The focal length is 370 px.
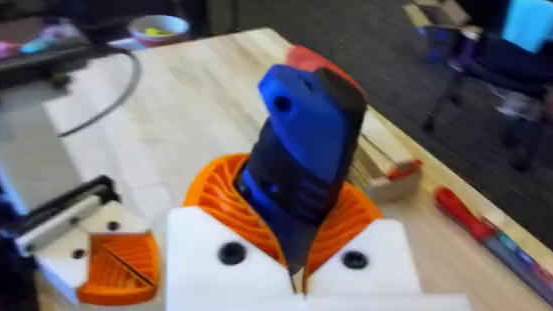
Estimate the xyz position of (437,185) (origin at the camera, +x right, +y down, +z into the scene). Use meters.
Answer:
(0.301, 0.056, 0.672)

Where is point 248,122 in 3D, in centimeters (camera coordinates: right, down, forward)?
(-5.7, -7.0, 77.5)

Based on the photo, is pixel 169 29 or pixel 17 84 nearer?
pixel 17 84

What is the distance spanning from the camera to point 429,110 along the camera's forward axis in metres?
2.507

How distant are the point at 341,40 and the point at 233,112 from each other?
2.690 m

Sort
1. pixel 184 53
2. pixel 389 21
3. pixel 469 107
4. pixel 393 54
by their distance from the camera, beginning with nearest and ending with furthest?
pixel 184 53 → pixel 469 107 → pixel 393 54 → pixel 389 21

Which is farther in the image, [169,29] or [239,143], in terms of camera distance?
[169,29]

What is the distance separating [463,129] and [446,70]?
85.1cm

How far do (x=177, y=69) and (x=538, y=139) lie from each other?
7.752ft

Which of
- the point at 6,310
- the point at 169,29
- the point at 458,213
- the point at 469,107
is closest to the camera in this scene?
the point at 6,310

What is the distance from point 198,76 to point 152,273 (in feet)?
2.092

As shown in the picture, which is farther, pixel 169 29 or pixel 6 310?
pixel 169 29

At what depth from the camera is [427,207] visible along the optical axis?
2.069ft

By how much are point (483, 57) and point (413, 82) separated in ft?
2.745

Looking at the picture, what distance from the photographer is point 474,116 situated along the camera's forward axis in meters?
2.445

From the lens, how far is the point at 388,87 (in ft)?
8.855

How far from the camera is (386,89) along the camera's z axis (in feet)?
8.769

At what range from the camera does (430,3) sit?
123.79 inches

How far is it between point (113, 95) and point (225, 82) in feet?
0.805

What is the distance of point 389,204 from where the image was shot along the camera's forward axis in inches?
24.83

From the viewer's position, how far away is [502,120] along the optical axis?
2.434 m

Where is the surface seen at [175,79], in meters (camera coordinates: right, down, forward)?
(-0.235, -0.179, 0.874)

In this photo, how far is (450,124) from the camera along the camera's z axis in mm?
2359
